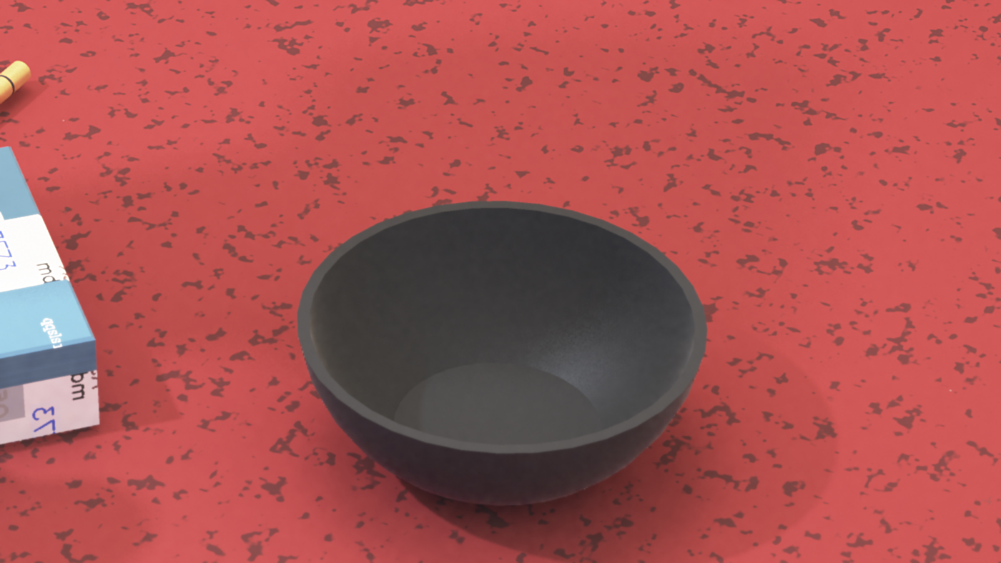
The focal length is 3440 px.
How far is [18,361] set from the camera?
2.714 feet

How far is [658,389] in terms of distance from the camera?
839 millimetres

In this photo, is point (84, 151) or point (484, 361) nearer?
point (484, 361)

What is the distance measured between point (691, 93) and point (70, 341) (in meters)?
0.22

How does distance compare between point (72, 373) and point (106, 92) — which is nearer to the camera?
point (72, 373)

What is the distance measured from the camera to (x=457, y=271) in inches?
34.15

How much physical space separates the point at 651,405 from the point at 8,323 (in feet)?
0.52

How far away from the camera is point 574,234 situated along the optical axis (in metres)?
0.86

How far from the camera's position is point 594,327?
86.3 cm

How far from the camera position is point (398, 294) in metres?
0.86

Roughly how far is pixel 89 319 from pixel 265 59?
0.420ft

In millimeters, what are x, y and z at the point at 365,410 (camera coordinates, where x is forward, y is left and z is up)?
(798, 31, -30)

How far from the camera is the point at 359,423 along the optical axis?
800 millimetres

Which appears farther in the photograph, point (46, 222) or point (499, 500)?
point (46, 222)

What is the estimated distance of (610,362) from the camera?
85.8 cm

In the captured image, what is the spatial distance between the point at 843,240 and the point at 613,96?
89 millimetres

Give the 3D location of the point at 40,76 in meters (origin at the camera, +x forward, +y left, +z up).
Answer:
(0.970, 0.130, 0.058)
